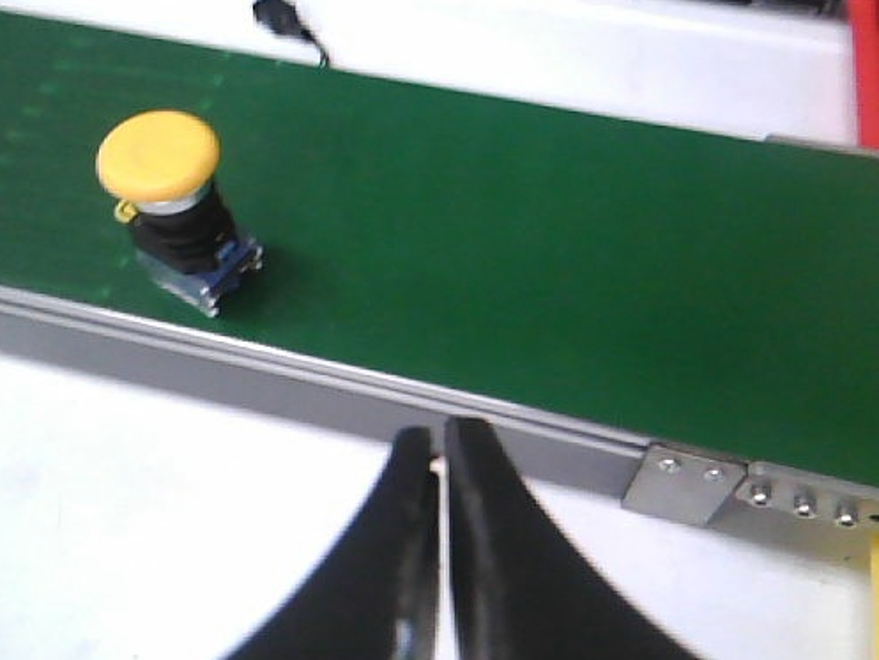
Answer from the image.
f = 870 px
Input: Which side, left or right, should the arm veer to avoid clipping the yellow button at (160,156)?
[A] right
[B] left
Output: [A] right
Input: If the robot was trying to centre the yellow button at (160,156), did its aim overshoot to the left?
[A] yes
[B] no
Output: [B] no
